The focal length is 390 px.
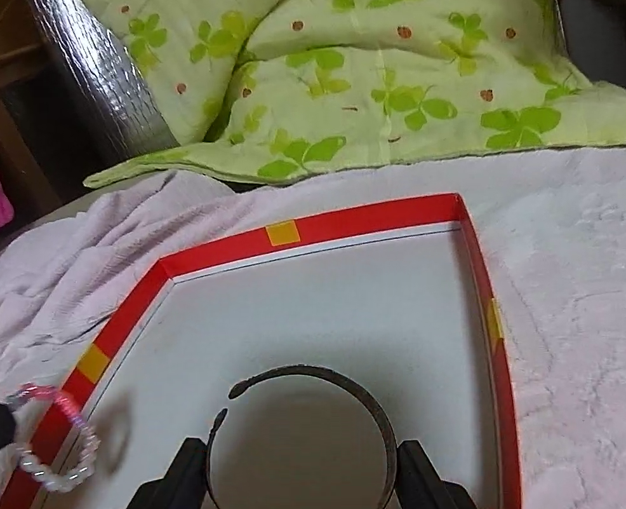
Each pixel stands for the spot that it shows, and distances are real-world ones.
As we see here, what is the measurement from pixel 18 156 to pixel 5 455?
0.664 metres

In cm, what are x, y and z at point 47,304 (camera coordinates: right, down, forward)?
(-30.2, 4.0, 37.0)

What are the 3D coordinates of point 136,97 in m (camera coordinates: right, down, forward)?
(-0.374, -0.367, 0.754)

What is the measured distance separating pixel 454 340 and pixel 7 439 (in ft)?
0.694

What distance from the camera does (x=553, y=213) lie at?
10.28 inches

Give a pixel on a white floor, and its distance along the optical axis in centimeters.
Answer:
(353, 304), 22.3 centimeters

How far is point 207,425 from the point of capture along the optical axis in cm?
18.2

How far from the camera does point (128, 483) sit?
0.165m

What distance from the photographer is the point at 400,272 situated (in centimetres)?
23.7

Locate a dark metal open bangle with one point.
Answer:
[373,405]

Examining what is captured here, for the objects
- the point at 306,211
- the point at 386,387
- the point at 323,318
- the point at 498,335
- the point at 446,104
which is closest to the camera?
the point at 498,335

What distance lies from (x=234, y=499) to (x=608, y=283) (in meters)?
0.233

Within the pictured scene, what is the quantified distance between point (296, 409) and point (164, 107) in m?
0.673

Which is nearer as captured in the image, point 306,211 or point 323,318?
point 323,318

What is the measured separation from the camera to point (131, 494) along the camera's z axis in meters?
0.157

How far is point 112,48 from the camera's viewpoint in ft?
2.243

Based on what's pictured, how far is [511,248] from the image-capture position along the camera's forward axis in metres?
0.238

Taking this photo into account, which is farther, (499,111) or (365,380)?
(499,111)

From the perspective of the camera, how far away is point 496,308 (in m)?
0.161
